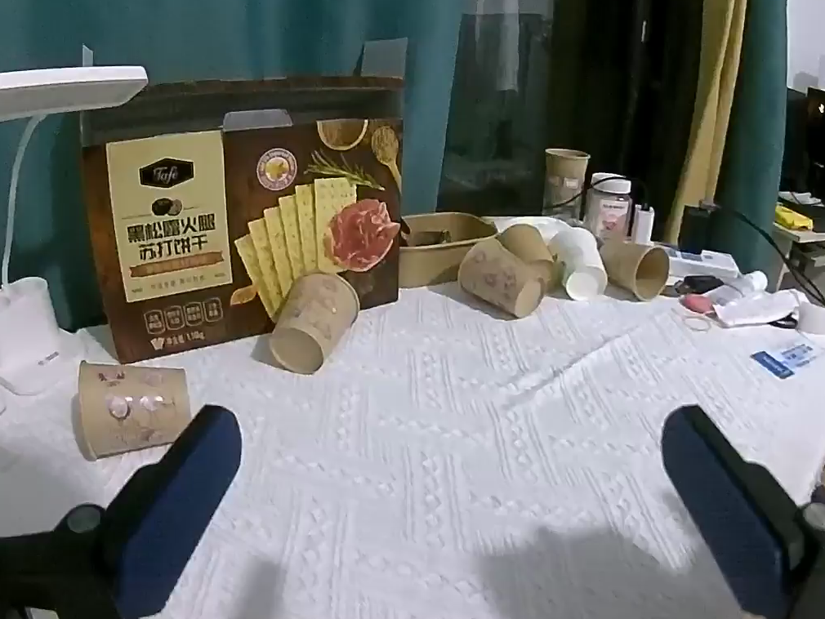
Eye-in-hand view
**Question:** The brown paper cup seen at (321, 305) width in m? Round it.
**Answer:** ~0.06 m

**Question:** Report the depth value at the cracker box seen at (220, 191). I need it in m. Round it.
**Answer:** ~0.43 m

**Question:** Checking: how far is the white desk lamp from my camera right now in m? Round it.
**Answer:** ~0.36 m

